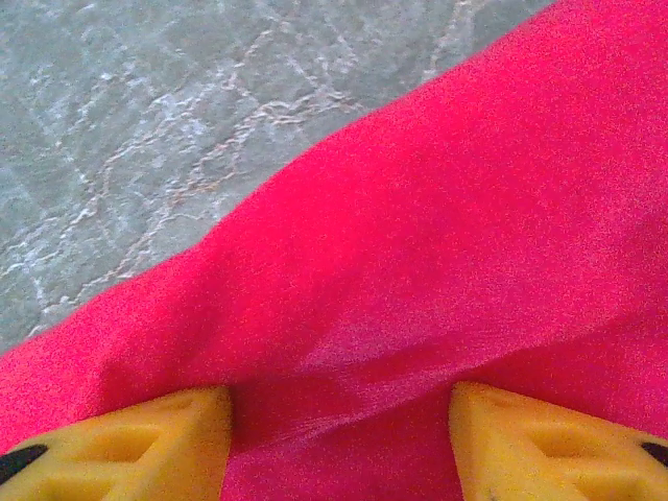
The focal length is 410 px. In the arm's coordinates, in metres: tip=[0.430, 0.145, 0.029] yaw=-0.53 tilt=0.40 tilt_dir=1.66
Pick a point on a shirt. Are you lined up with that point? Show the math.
Shirt: pixel (438, 209)
Where the gripper would land: (339, 400)
Offset right in the picture: about 0.020 m
Offset up in the picture: about 0.044 m
Picture right, in the arm's axes = (cos(yaw), sin(yaw)) = (cos(-0.53), sin(-0.53)) = (0.863, -0.506)
Picture up, in the arm's axes = (-sin(yaw), cos(yaw)) = (0.506, 0.863)
Move = offset right * picture right + offset up * picture up = 0.020 * (0.863, -0.506) + 0.044 * (0.506, 0.863) = (0.040, 0.028) m
Goal = tip + move = (0.430, 0.145) + (0.040, 0.028) = (0.470, 0.173) m
Distance to move = sqrt(0.040^2 + 0.028^2) = 0.049 m
Lined up (within 0.02 m)? 0.049 >= 0.02, so no
